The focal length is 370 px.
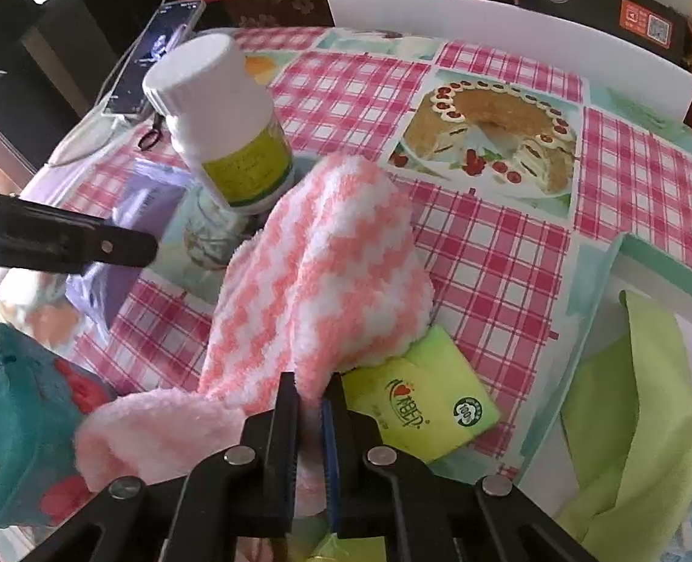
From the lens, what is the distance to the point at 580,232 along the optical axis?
174 mm

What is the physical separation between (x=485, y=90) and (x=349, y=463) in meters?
0.261

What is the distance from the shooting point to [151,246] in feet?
0.549

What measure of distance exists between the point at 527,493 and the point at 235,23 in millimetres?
756

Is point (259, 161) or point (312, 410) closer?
point (312, 410)

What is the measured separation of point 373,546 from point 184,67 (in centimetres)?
20.9

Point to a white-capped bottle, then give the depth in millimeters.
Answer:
[220,118], 156 millimeters

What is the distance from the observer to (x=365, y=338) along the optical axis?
0.397 ft

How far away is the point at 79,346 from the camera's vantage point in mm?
195

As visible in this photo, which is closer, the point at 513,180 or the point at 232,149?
the point at 232,149

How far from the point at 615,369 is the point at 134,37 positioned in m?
0.721

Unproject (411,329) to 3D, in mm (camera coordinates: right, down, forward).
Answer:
(24, 17, 133)

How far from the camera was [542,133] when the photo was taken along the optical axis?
21.0 centimetres

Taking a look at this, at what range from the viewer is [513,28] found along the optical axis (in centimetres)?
26.6

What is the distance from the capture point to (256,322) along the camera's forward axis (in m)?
0.151

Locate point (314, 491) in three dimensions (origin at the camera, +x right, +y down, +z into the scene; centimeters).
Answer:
(-0.8, 6.2, 9.7)

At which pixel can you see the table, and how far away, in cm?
[499,246], 18.1 cm

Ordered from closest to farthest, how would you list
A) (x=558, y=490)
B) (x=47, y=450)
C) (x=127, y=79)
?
(x=47, y=450) < (x=558, y=490) < (x=127, y=79)

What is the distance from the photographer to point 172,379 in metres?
0.174
